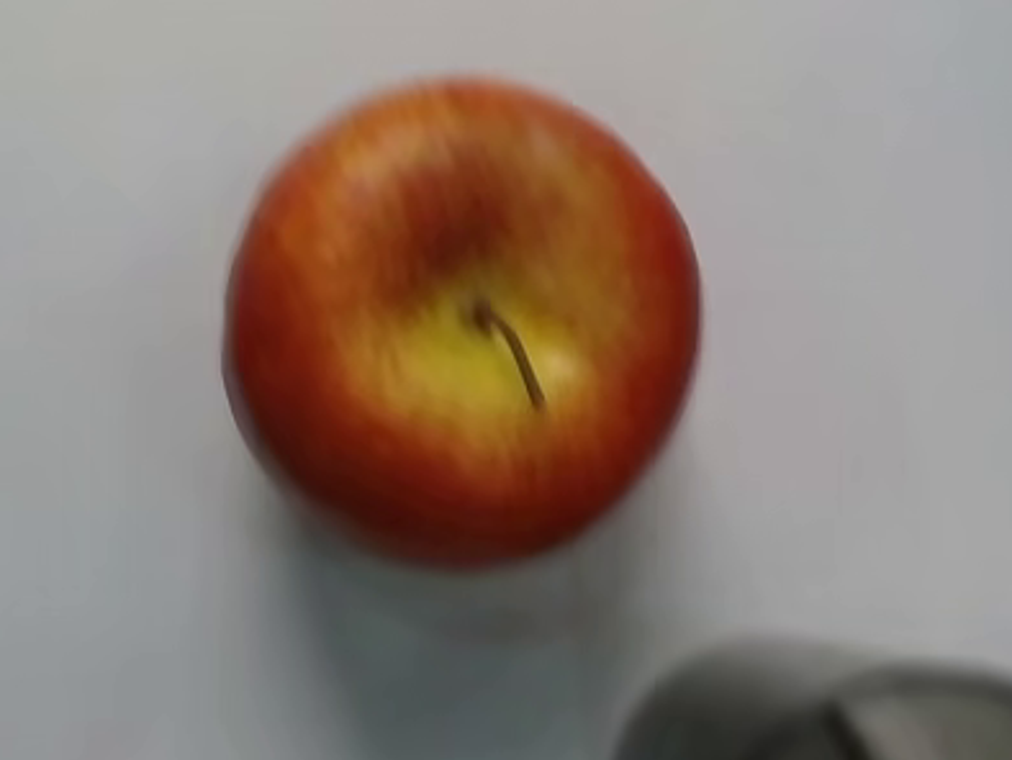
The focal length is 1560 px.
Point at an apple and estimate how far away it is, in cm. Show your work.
Location: (461, 311)
Endpoints: (331, 523), (589, 118)
Size in pixels = √((589 − 331)² + (523 − 118)²) = 480 px
Physical size ≈ 7.5 cm
Distance from the camera = focal length × physical size ÷ size in pixels = 1560 × 7.5 ÷ 480 = 24.4 cm
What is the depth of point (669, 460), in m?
0.305
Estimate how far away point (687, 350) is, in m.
0.244
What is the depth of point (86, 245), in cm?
29.9
